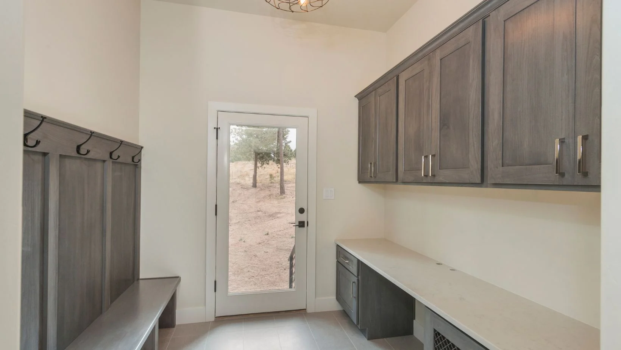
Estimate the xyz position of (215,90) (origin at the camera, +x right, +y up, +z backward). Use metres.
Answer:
(-0.96, 0.85, -2.89)

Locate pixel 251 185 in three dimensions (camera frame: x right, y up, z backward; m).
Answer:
(-0.61, -0.11, -2.95)

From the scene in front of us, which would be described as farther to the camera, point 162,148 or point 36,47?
point 162,148

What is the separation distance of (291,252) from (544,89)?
2.49 metres

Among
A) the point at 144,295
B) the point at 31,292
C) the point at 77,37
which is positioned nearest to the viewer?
the point at 31,292

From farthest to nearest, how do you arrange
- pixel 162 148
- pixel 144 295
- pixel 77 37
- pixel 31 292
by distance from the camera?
pixel 162 148 → pixel 144 295 → pixel 77 37 → pixel 31 292

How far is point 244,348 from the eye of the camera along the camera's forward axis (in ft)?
7.70

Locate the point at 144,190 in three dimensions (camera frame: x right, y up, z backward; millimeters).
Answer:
(-1582, -150, -2734)

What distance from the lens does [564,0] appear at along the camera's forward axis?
1.13 metres

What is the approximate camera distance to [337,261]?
3.10m

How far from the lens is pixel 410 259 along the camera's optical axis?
7.81ft

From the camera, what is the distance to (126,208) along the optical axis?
2.43 meters

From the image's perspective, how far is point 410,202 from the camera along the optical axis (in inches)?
109

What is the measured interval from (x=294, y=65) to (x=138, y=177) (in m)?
1.91

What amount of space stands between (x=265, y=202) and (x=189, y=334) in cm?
137

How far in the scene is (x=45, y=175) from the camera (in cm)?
139

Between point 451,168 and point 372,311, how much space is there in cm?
152

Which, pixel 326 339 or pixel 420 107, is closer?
pixel 420 107

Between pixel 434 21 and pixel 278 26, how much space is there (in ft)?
5.02

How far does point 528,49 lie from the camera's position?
4.18 ft

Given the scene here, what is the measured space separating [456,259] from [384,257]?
0.55 meters

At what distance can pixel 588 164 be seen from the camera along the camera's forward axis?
1019 millimetres

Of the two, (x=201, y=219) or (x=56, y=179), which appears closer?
(x=56, y=179)
